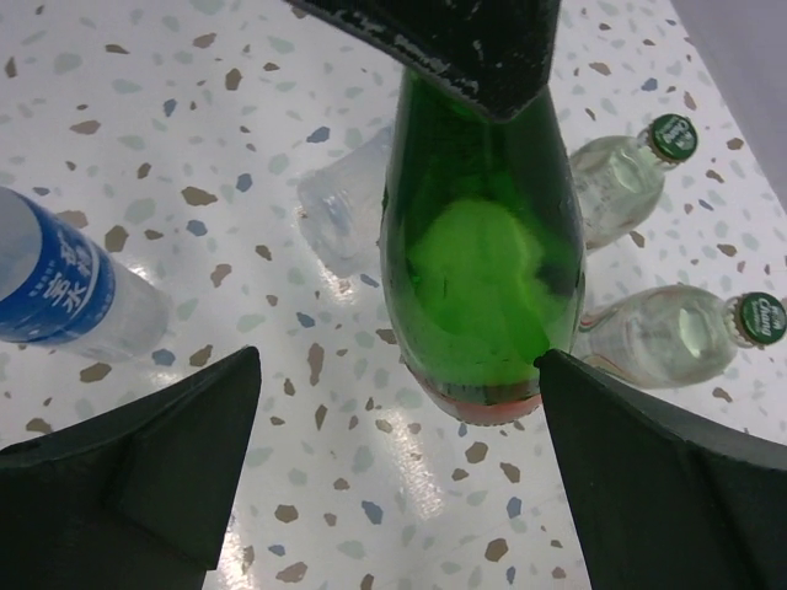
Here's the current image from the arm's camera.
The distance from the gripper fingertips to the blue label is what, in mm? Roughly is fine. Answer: 166 mm
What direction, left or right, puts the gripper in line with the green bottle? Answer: Right
